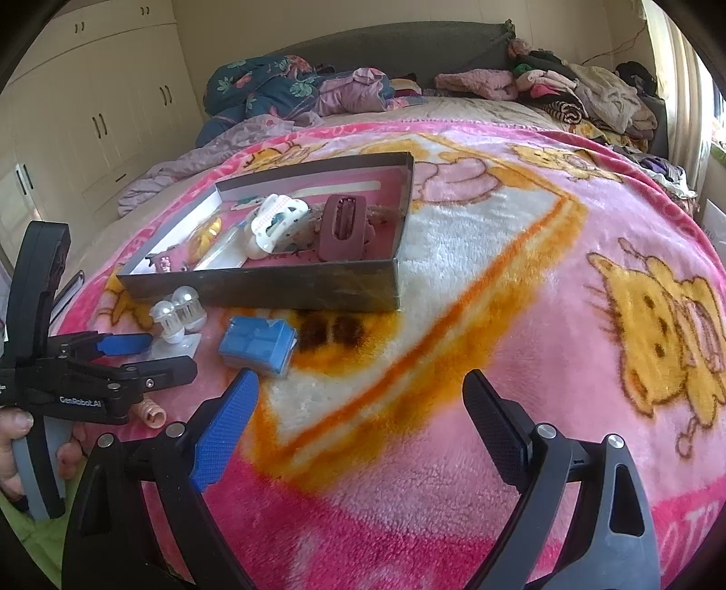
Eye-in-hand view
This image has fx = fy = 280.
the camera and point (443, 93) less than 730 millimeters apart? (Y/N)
N.
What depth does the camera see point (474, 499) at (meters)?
0.093 meters.
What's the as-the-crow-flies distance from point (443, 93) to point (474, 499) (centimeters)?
190.7 centimeters.
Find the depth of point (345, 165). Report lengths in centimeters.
33.1 centimeters.
